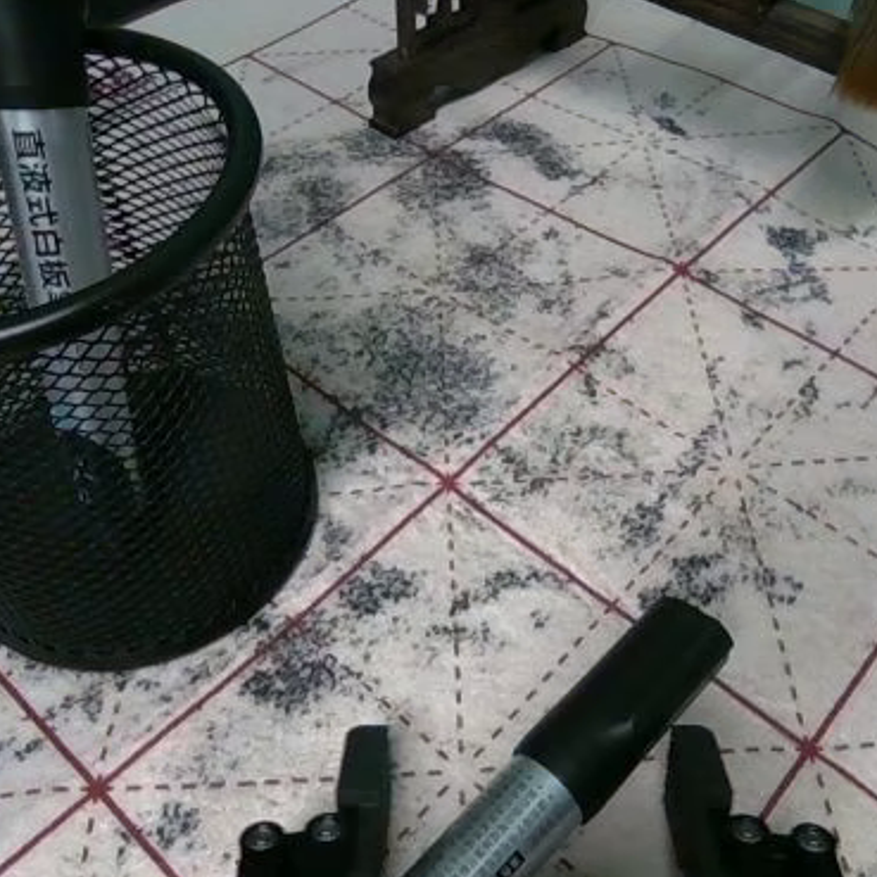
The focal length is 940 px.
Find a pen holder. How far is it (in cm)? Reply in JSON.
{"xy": [120, 547], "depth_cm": 17.0}
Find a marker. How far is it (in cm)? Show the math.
Location: (595, 737)
Edge pixels: (505, 770), (569, 833)
Size in the image = sqrt((569 - 505)**2 + (833 - 770)**2) = 90 px
Physical size ~ 1.6 cm
Depth = focal length * physical size / size in the image = 940 * 1.6 / 90 = 16.7 cm
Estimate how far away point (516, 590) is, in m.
0.21
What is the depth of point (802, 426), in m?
0.24
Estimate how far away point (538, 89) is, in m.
0.34
